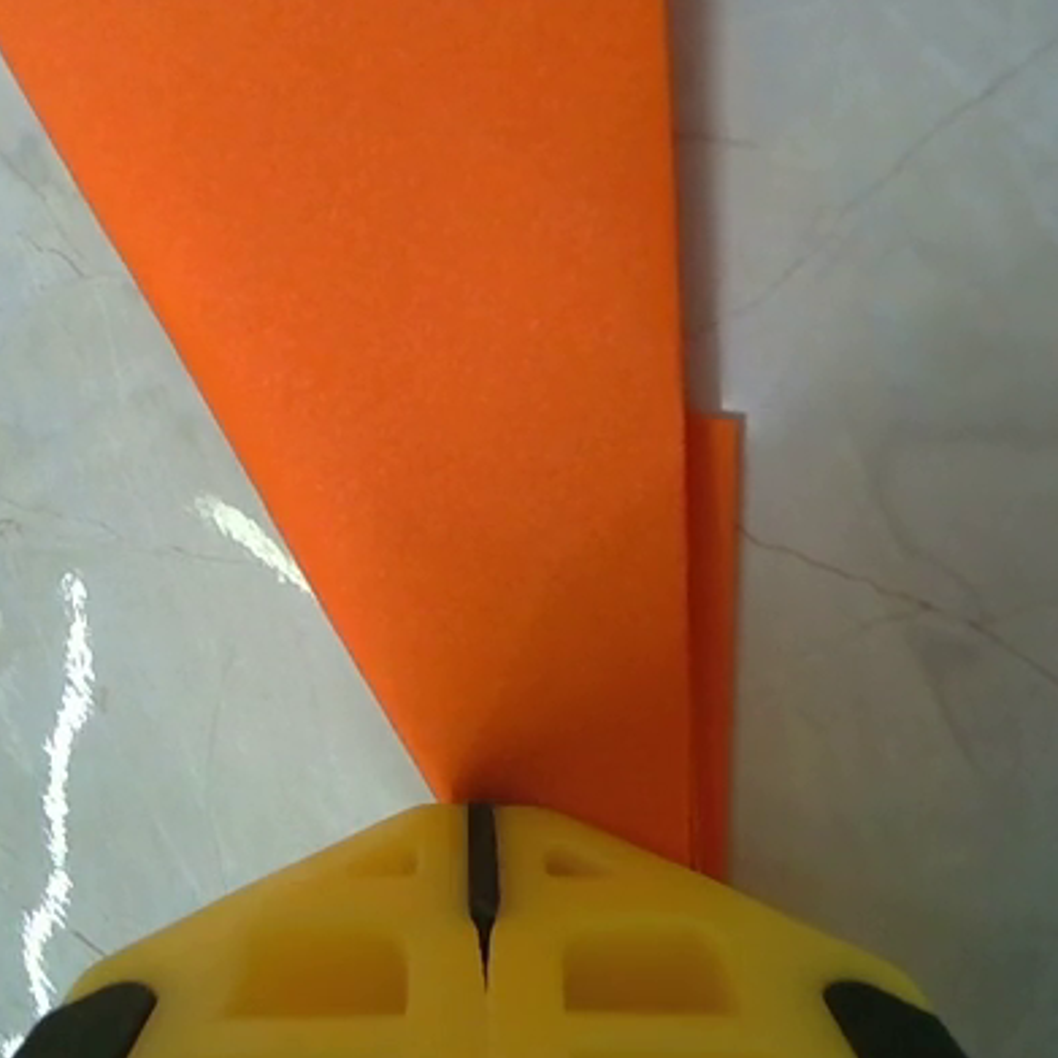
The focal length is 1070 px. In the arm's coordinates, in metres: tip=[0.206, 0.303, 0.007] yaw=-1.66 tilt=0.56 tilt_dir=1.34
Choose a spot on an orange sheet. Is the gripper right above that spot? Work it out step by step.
Orange sheet: at (336, 63)
Going straight down, the gripper lands at: (501, 852)
Gap right in the picture ≈ -0.009 m
Gap up in the picture ≈ 0.066 m
Picture right, in the arm's axes = (cos(yaw), sin(yaw)) = (cos(-1.66), sin(-1.66)) = (-0.089, -0.996)
Picture up, in the arm's axes = (-sin(yaw), cos(yaw)) = (0.996, -0.089)
Move = gap right * picture right + gap up * picture up = -0.009 * (-0.089, -0.996) + 0.066 * (0.996, -0.089) = (0.067, 0.003) m
New position = tip + move = (0.206, 0.303) + (0.067, 0.003) = (0.273, 0.306) m
Length of the move = sqrt(0.067^2 + 0.003^2) = 0.067 m
Lined up (within 0.02 m)? 0.067 >= 0.02, so no
